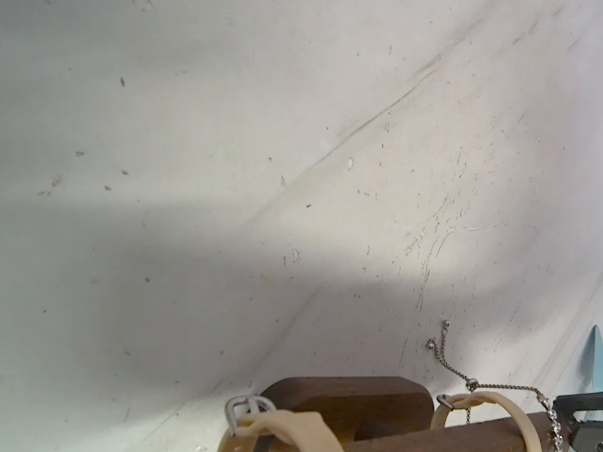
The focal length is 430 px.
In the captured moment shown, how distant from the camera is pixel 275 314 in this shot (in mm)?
208

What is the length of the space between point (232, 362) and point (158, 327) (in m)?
0.036

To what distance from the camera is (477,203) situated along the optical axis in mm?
303

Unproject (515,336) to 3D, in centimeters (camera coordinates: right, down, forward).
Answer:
(19.3, 9.3, 35.5)

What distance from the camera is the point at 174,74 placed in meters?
0.179

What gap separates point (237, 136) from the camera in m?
0.194

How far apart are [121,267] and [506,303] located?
0.296 m

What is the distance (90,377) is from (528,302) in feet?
1.132

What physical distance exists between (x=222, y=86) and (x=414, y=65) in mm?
120

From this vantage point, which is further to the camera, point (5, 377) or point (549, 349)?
point (549, 349)

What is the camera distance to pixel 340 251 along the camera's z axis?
0.229 m

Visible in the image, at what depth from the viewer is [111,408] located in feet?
0.560

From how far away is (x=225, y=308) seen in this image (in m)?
0.194

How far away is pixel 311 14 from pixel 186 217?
0.103 metres

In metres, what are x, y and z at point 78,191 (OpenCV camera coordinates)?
(-0.069, -0.009, 0.163)

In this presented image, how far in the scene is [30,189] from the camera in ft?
0.512

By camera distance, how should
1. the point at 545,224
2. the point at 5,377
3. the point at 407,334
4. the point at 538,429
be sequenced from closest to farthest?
the point at 5,377
the point at 538,429
the point at 407,334
the point at 545,224

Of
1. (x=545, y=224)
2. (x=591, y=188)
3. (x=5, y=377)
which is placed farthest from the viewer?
(x=591, y=188)

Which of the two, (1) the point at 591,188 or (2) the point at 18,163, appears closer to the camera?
(2) the point at 18,163

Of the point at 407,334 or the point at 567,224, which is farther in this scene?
the point at 567,224

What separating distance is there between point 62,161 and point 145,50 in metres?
0.045

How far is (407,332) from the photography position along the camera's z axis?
0.266 meters

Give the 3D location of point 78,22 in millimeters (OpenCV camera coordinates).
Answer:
(-66, -58, 162)
